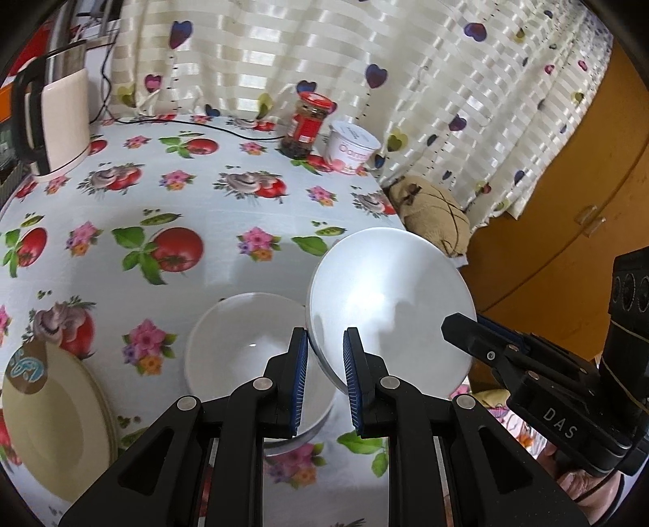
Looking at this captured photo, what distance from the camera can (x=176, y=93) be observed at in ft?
1.17

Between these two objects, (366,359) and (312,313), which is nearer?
(366,359)

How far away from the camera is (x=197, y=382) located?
135mm

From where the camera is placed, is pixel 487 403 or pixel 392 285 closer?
pixel 392 285

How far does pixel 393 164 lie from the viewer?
661 mm

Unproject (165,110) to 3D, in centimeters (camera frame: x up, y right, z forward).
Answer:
(36.6, -35.4, 38.9)

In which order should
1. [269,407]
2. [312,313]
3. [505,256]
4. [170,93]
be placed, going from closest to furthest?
[269,407]
[312,313]
[170,93]
[505,256]

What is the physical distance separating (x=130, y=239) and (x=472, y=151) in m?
0.96

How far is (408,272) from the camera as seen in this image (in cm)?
16.8

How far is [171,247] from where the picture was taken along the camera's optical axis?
0.25 m

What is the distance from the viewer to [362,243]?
0.496 ft

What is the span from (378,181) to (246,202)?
0.50m

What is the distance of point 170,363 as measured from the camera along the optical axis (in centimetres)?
18.7

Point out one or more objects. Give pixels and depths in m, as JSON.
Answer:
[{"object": "table", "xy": [227, 211], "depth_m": 0.316}]

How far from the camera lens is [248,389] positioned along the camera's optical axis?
0.07 m

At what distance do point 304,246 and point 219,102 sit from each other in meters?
0.41

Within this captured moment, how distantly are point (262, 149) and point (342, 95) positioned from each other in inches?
9.73

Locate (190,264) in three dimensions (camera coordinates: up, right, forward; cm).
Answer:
(0.8, -14.7, 25.1)
